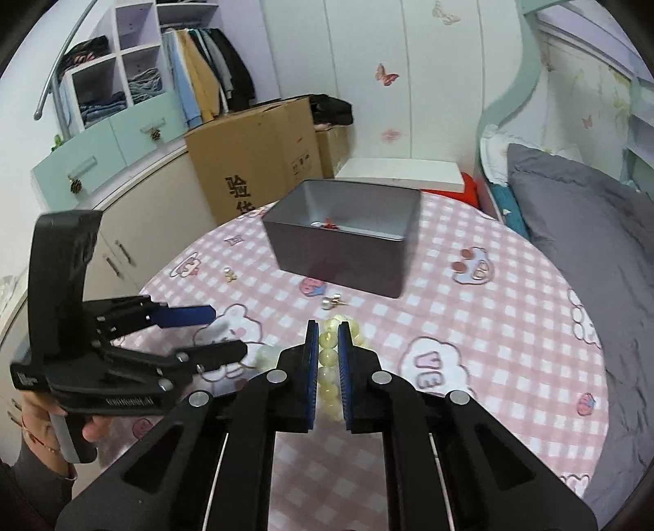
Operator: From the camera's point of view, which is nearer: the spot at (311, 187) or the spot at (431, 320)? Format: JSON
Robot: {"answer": "spot at (431, 320)"}
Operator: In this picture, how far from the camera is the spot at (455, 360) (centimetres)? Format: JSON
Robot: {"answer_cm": 17.2}
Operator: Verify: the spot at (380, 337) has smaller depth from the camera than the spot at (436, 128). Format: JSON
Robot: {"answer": true}
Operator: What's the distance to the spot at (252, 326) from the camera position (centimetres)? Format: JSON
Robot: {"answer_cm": 22.9}
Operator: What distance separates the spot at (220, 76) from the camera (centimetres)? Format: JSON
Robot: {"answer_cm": 92.1}
